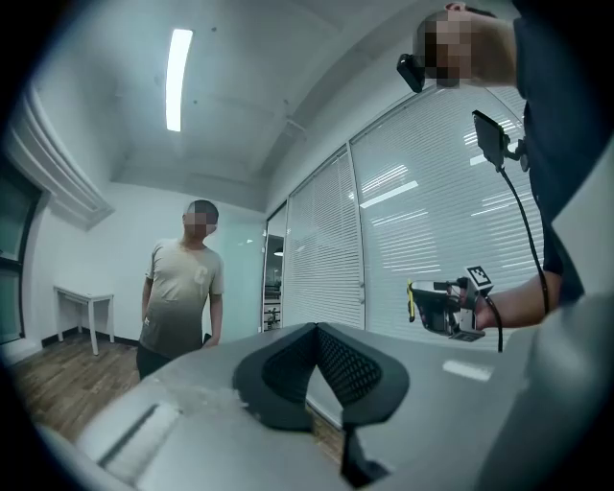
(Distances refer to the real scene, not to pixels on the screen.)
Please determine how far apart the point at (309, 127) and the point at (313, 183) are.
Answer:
~1.14 m
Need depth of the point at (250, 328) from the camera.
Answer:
~2.15 m
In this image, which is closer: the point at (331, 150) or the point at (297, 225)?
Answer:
the point at (331, 150)
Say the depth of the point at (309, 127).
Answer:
~1.83 m
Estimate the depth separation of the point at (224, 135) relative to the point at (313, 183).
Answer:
~0.35 m
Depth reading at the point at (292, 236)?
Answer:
~1.73 m
